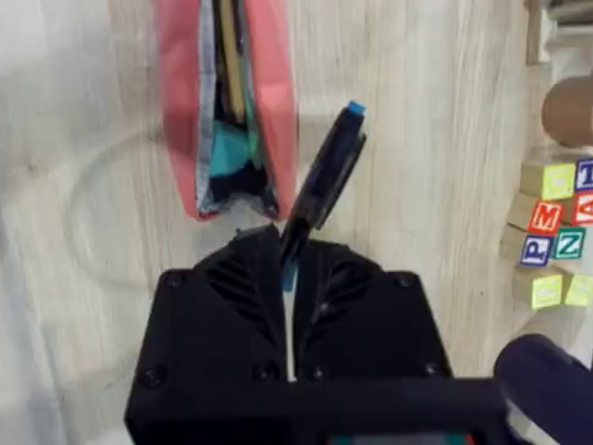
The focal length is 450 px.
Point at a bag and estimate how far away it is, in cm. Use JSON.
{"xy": [229, 127], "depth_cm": 33.4}
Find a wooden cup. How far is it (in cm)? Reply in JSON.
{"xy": [581, 94], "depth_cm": 36.7}
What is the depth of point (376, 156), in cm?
38.9
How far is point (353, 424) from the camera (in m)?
0.098
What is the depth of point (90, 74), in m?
0.337
